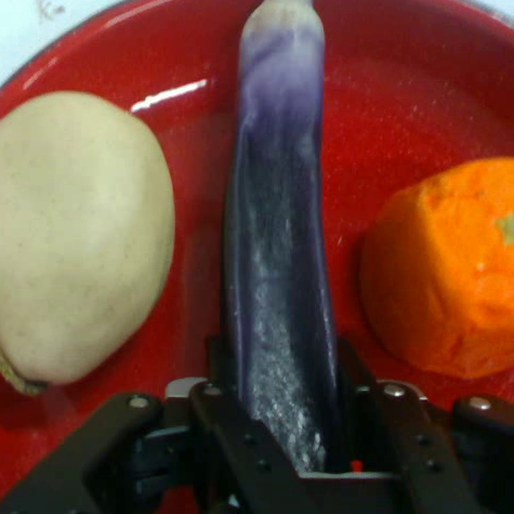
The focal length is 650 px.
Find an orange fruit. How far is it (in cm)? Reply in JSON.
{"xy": [444, 265], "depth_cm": 17.4}
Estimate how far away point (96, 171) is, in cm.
18.6
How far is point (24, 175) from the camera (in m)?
0.189
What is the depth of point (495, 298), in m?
0.170
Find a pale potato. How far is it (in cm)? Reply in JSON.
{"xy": [60, 234], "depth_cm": 18.3}
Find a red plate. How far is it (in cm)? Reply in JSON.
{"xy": [179, 124], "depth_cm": 25.9}
